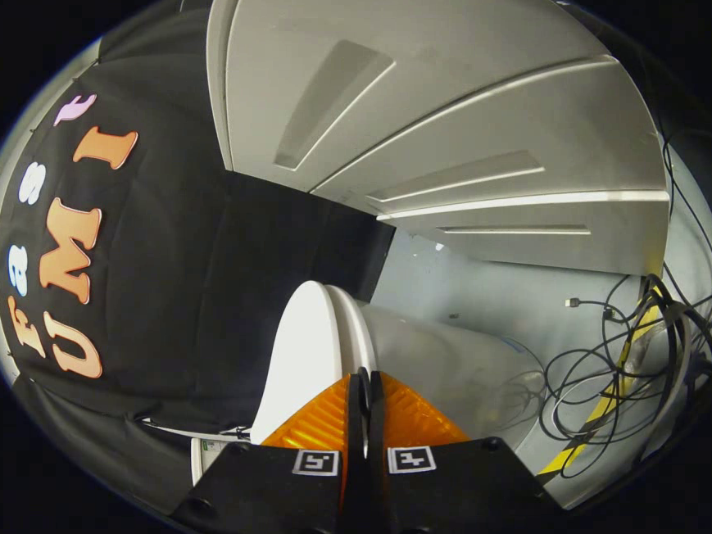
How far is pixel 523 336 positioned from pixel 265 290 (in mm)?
950

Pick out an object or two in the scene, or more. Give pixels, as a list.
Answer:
- toilet lid (306, 359)

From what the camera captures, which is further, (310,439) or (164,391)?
(164,391)

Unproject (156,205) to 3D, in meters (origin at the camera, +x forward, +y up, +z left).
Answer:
(0.723, 0.254, 0.727)

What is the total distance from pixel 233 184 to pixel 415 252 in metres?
0.70

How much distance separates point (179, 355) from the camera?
0.92 m

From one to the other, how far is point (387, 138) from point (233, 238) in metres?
0.90

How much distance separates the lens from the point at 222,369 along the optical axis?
1061 mm

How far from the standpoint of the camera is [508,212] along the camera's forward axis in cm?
22.7

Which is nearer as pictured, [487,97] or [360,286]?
[487,97]

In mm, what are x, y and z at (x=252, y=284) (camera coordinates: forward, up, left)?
(1025, -83, 424)

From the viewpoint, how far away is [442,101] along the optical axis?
0.367 feet

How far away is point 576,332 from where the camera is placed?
1.098ft

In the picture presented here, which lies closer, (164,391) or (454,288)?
(454,288)

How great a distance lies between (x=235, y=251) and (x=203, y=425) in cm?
122.7

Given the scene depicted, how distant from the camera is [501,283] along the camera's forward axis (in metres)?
0.51

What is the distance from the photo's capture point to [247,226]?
94.2cm

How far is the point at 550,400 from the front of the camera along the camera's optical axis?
31.2cm
